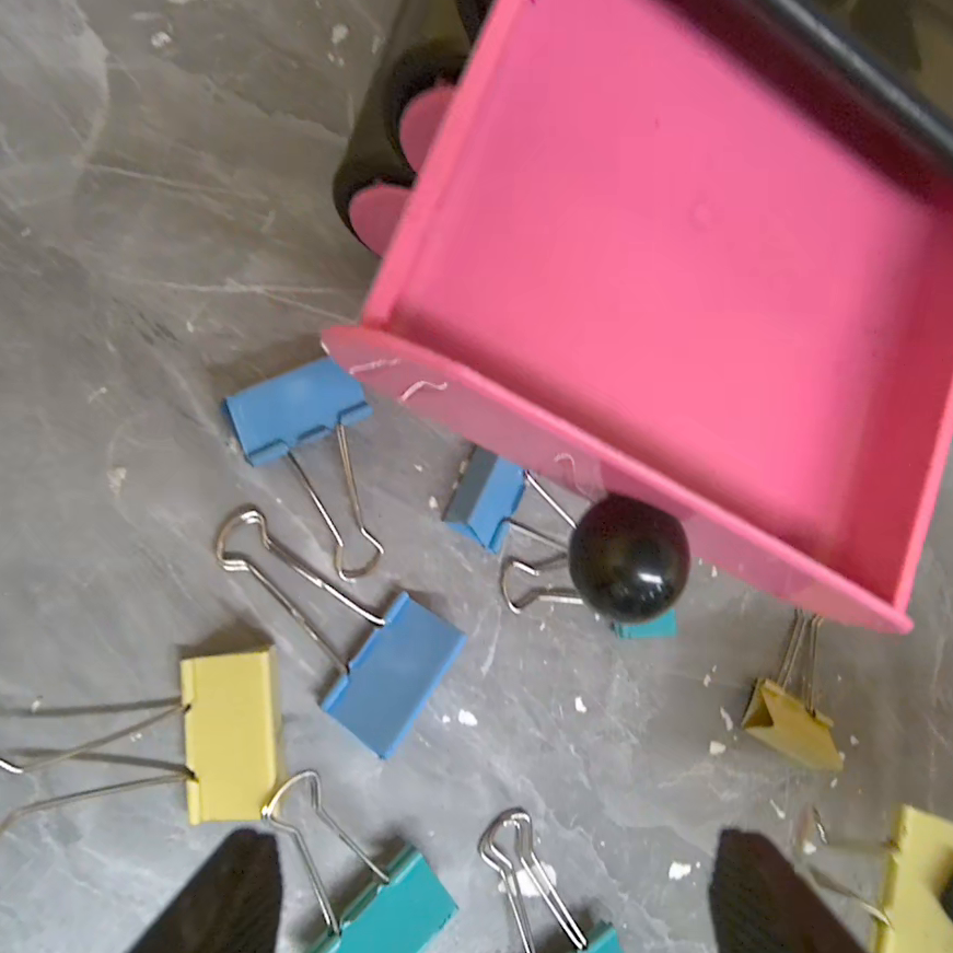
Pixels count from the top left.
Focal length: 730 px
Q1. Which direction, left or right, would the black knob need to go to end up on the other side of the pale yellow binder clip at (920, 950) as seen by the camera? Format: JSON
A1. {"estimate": "right"}

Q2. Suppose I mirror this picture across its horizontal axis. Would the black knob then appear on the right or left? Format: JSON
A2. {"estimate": "right"}

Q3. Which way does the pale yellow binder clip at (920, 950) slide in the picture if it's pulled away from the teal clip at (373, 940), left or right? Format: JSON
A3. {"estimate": "right"}

